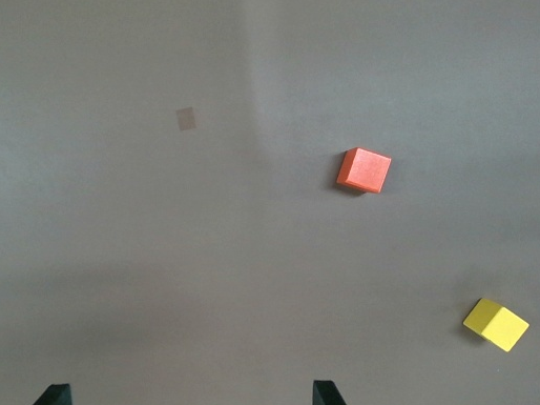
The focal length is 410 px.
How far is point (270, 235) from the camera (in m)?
0.597
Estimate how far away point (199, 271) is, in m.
0.604
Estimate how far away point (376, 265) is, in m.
0.603
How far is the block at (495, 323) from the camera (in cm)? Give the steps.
True size ≈ 5.1 cm
Edge pixels: (486, 339), (506, 308)
Apparent size = sqrt((506 - 486)^2 + (339 - 308)^2) = 37 px
Depth = focal length * true size / apparent size = 410 * 5.1 / 37 = 56.5 cm
